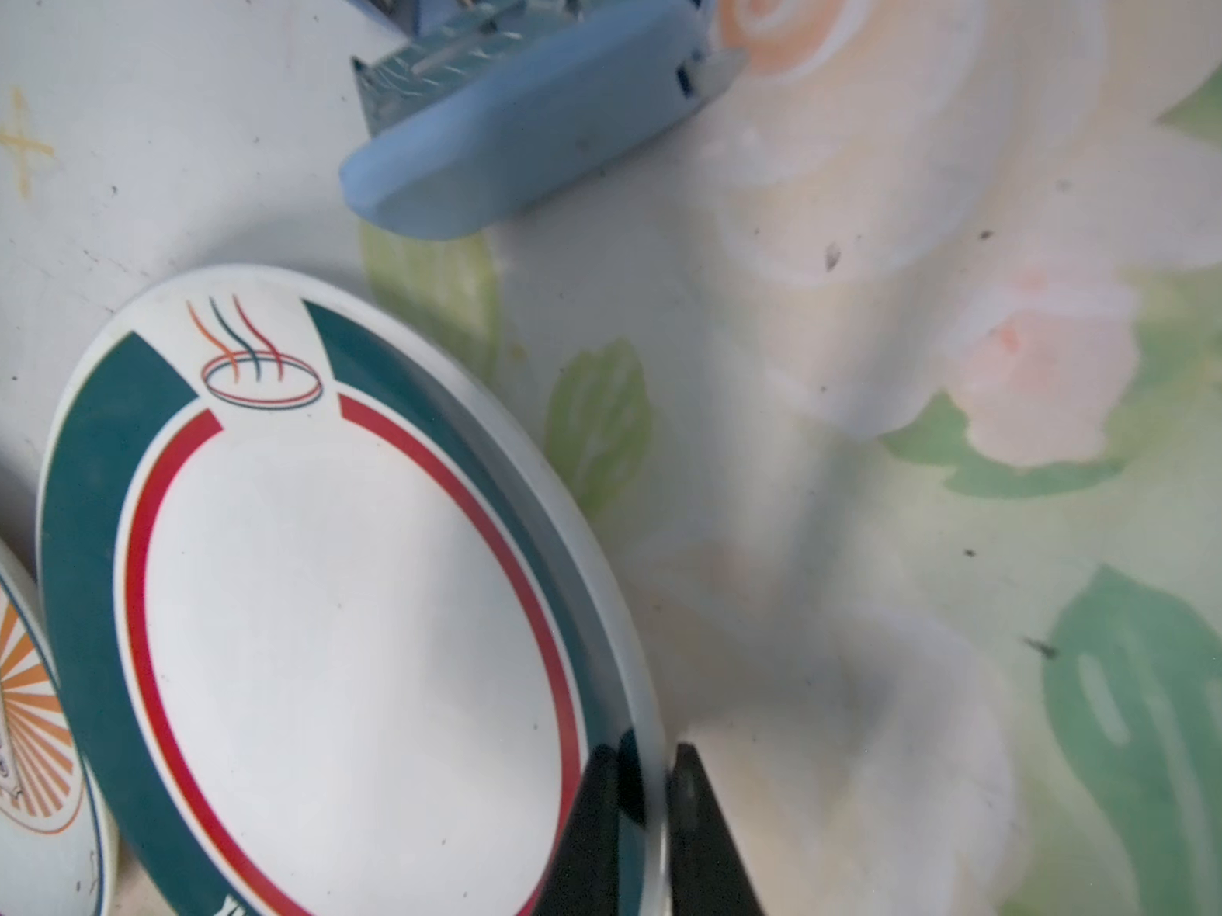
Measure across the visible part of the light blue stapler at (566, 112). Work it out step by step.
True size ≈ 5.1 cm
Edge pixels: (363, 112), (693, 112)
Size in the image = 693 - 363 = 330 px
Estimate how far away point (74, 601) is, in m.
0.156
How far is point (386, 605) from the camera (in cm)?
12.1
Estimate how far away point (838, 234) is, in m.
0.080
